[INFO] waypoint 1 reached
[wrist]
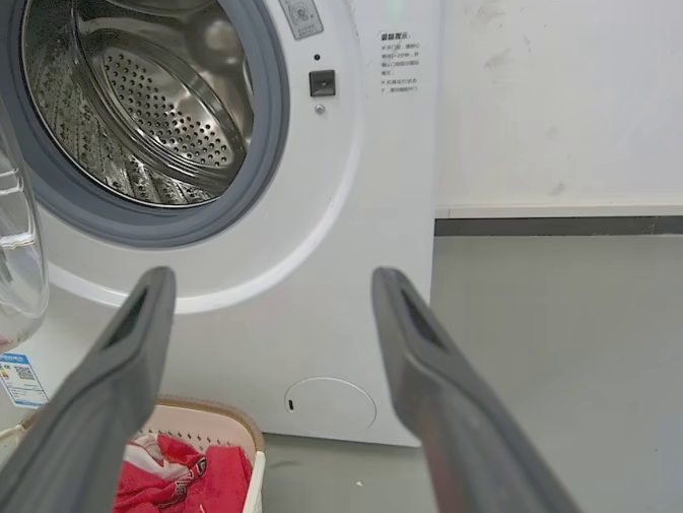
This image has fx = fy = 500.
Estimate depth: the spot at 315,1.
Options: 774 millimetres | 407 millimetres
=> 407 millimetres
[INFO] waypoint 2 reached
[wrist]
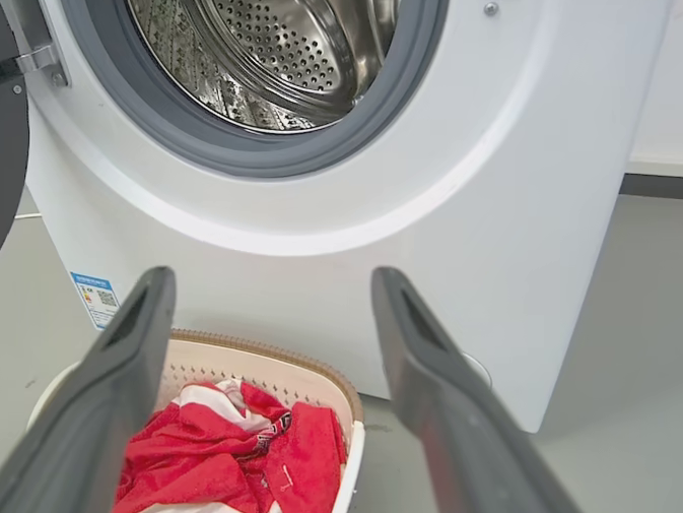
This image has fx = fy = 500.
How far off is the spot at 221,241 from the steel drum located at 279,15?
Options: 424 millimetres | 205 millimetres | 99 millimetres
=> 424 millimetres
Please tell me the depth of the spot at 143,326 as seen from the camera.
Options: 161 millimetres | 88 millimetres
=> 88 millimetres
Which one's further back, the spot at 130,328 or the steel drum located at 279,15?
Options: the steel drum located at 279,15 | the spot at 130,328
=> the steel drum located at 279,15
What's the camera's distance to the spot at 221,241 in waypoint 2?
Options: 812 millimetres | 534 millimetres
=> 534 millimetres
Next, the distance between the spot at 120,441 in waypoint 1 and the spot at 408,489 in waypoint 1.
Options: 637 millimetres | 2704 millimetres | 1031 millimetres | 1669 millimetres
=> 637 millimetres
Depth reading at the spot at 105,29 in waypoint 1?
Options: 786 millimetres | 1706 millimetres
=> 786 millimetres
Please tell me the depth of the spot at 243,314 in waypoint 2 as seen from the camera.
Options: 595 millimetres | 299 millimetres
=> 595 millimetres
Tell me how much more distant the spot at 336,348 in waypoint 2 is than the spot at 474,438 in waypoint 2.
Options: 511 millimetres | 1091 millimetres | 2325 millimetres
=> 511 millimetres
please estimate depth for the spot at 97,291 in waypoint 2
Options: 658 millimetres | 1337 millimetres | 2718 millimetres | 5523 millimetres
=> 658 millimetres
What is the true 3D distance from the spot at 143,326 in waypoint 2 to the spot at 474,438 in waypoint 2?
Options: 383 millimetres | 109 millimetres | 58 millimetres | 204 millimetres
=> 58 millimetres
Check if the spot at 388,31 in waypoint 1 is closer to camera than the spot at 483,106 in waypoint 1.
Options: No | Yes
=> Yes
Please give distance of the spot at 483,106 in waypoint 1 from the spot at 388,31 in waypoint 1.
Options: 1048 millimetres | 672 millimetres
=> 672 millimetres
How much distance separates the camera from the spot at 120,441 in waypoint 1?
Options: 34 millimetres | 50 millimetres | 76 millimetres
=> 76 millimetres
